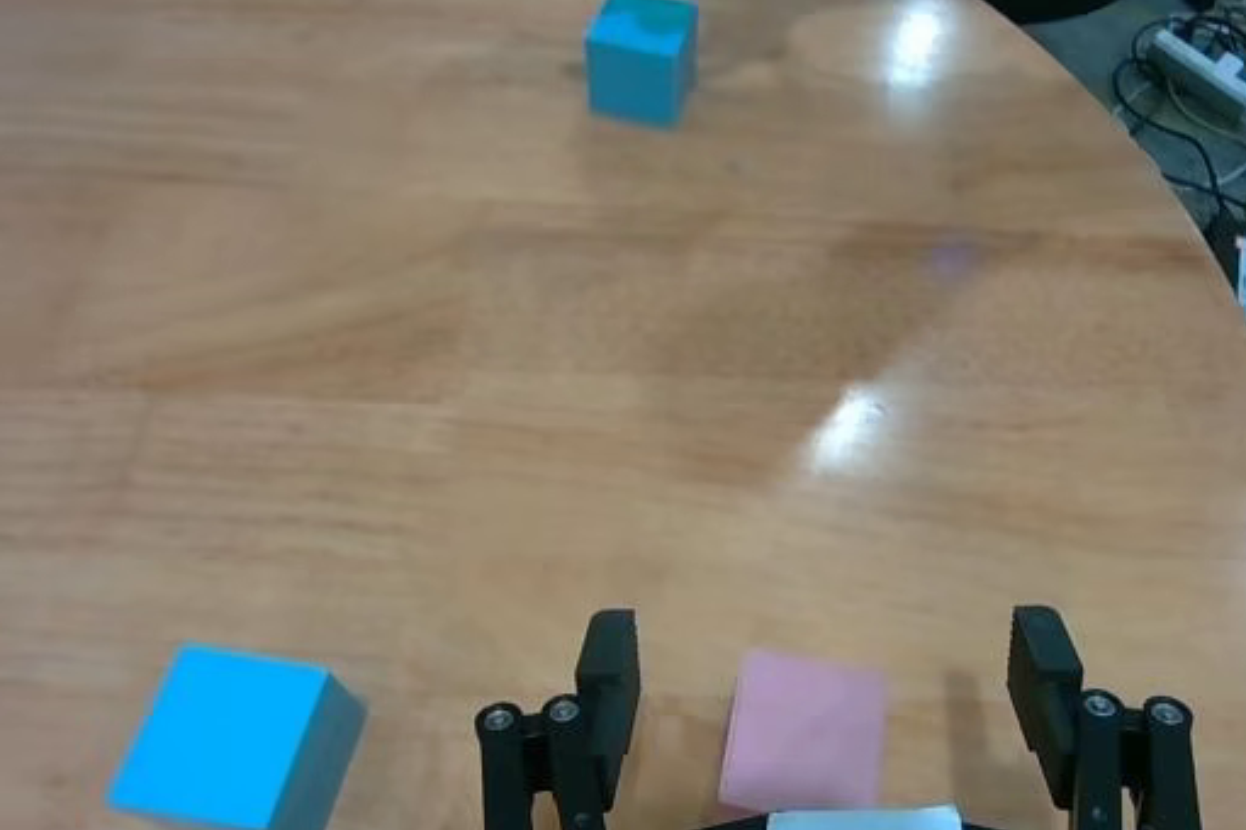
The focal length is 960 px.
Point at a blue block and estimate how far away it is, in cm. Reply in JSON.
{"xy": [249, 736], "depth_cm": 17.7}
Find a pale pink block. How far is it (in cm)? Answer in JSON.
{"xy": [806, 731], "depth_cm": 18.6}
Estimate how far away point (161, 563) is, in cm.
22.4
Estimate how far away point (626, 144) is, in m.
0.316
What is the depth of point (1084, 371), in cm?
28.1
